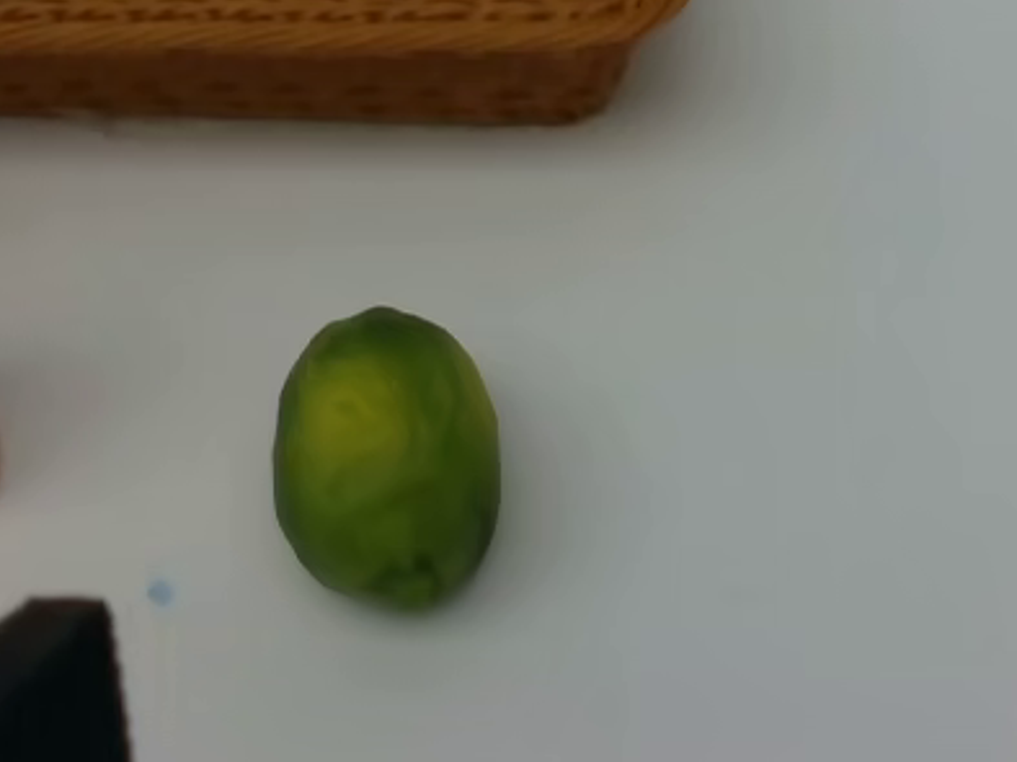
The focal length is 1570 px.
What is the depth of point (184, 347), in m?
0.484
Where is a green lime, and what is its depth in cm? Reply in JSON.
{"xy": [391, 458], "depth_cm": 38.4}
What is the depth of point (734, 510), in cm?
44.6
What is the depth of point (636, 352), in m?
0.485
